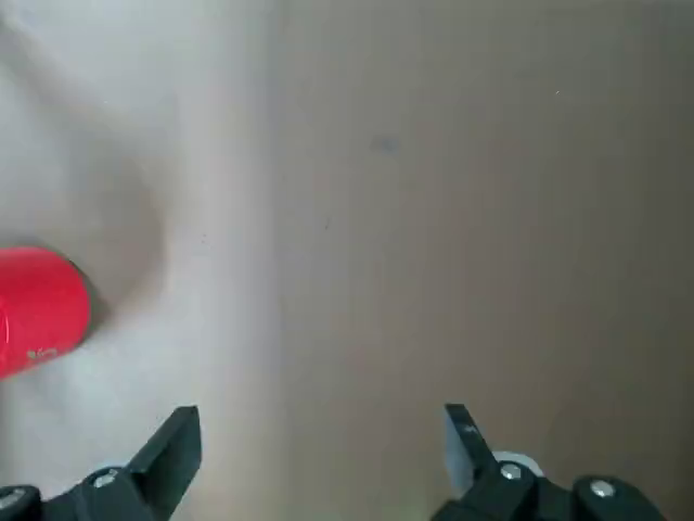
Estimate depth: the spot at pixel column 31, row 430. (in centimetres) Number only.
68.6
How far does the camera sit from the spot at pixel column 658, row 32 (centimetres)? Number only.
63.0
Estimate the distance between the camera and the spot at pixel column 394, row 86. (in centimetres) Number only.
63.8
